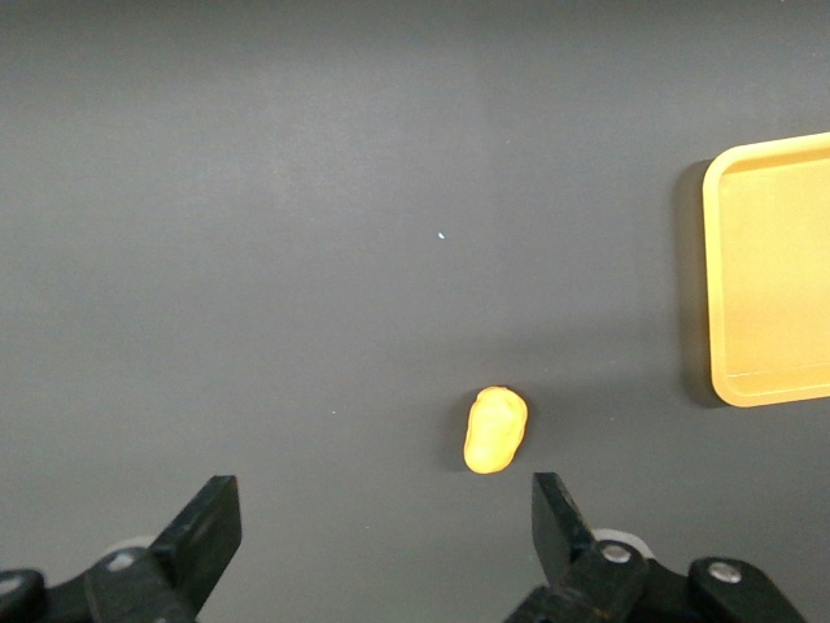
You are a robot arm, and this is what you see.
The potato lies roughly 36.1 centimeters from the fingertips.
